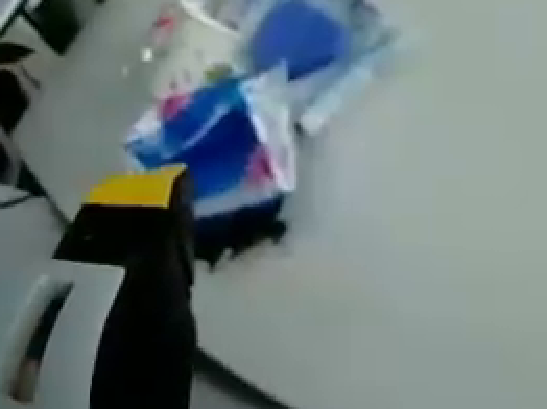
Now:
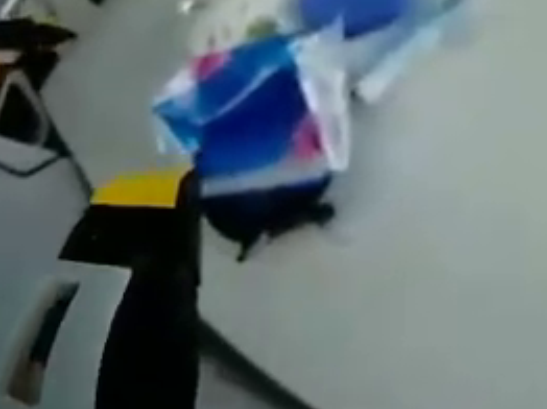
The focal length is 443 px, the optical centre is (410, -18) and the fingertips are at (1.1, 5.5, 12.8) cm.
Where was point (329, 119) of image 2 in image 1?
[278, 149]
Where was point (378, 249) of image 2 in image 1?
[332, 265]
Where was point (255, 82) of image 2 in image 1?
[213, 119]
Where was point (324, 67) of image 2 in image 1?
[271, 105]
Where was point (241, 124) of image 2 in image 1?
[202, 156]
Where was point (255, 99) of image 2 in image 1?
[213, 134]
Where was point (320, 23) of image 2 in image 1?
[268, 66]
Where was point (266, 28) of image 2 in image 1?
[221, 72]
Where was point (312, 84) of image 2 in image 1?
[261, 119]
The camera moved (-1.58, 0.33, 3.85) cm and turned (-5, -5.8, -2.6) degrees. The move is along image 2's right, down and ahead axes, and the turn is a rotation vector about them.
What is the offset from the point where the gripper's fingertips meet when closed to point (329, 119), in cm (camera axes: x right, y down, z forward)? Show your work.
In image 1: (278, 149)
Lens distortion: too large to triangulate
Depth: about 21.7 cm
Right of the camera: about -4.2 cm
Down from the camera: about 7.0 cm
From the fingertips = (right, down, depth) - fingertips = (-4.2, 7.0, 21.7) - (1.1, 5.5, 12.8) = (-5.3, 1.5, 8.9) cm
Between the fingers? no
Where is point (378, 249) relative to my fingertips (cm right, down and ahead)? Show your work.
In image 1: (332, 265)
Lens distortion: too large to triangulate
Depth: about 19.5 cm
Right of the camera: about -1.6 cm
Down from the camera: about 13.5 cm
From the fingertips = (right, down, depth) - fingertips = (-1.6, 13.5, 19.5) - (1.1, 5.5, 12.8) = (-2.7, 8.0, 6.7) cm
Between the fingers? no
